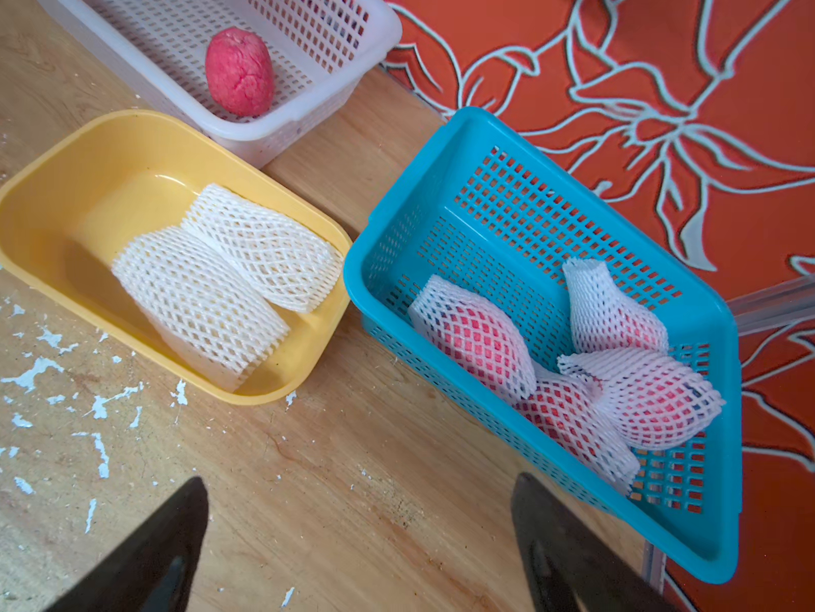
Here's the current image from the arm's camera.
> to get to the yellow tray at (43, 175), which way does the gripper go and how far on each axis
[cm] Reply in plain English.
Head 23.8 cm to the left, 5.1 cm up and 19.9 cm forward.
> side-to-side offset of the netted apples from fingertips
[cm] Reply in plain English.
Should be 8.9 cm to the right.
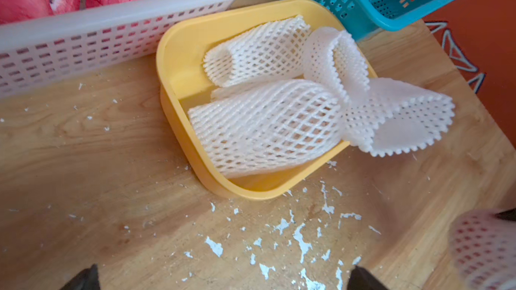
> side-to-side offset of the netted apple at (501, 262) from fingertips
[cm] Reply in plain English.
Should be 21.3 cm to the right.
